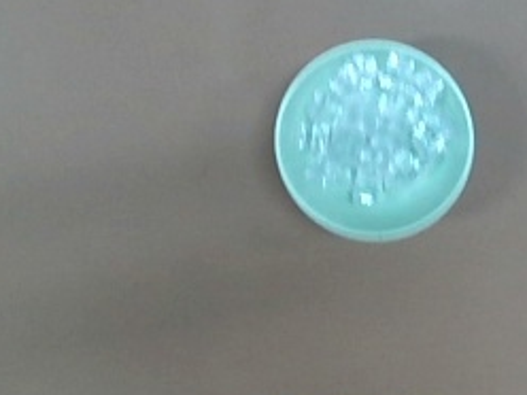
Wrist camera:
Input: Can you estimate how wide the pale green bowl at <404, 211> actually is?
Output: ~13.7 centimetres
Input: Please report the distance between the lens and the pale green bowl at <404, 211>.
Output: ~58.7 centimetres
